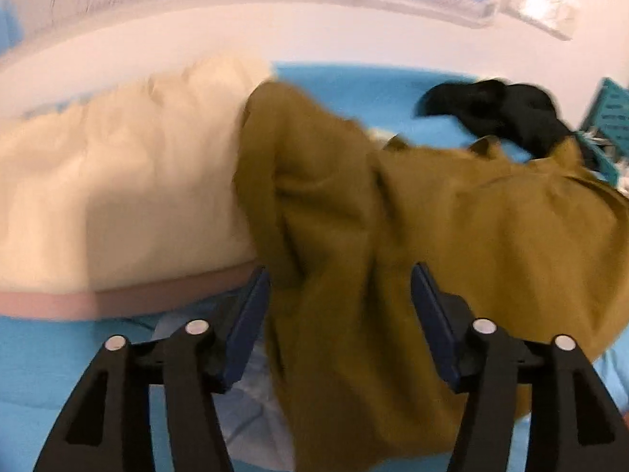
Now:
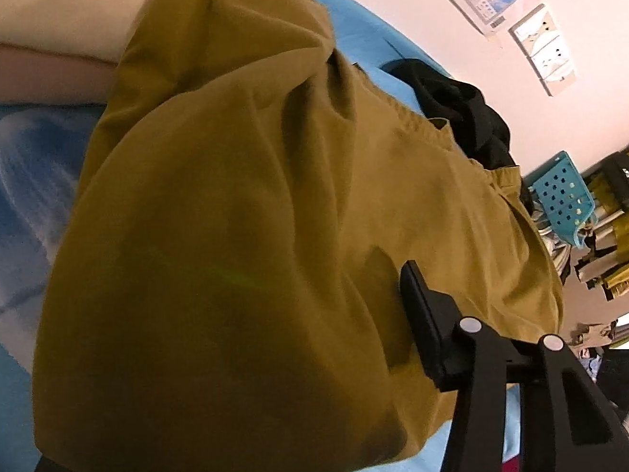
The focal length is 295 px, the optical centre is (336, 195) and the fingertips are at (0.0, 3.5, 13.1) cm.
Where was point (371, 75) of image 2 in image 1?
[413, 139]
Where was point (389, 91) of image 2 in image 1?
[434, 142]
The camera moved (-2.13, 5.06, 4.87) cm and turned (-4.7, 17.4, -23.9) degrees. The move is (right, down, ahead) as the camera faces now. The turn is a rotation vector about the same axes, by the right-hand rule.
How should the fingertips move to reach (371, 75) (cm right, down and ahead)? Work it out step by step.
Match in image 1: (413, 139)
Lens distortion: too large to triangulate
Depth ≈ 32.4 cm
Right of the camera ≈ 4.1 cm
Down from the camera ≈ -14.1 cm
Offset = (right, down, depth) - fingertips = (4.1, -14.1, 32.4) - (0.0, 3.5, 13.1) = (4.1, -17.6, 19.3) cm
Between the fingers? no
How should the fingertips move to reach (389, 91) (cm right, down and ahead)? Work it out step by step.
Match in image 1: (434, 142)
Lens distortion: too large to triangulate
Depth ≈ 32.4 cm
Right of the camera ≈ 6.2 cm
Down from the camera ≈ -12.1 cm
Offset = (right, down, depth) - fingertips = (6.2, -12.1, 32.4) - (0.0, 3.5, 13.1) = (6.2, -15.6, 19.3) cm
Between the fingers? no
